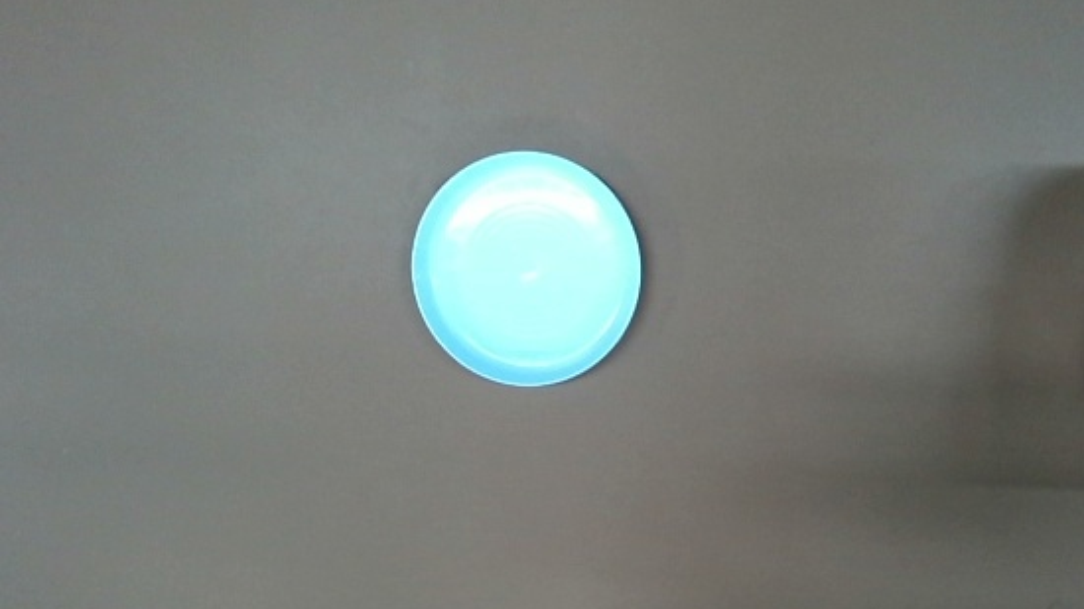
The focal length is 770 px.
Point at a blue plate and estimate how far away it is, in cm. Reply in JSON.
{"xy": [529, 270], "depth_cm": 61.8}
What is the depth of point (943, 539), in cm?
64.6
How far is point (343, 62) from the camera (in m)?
0.603
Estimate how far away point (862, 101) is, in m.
0.585
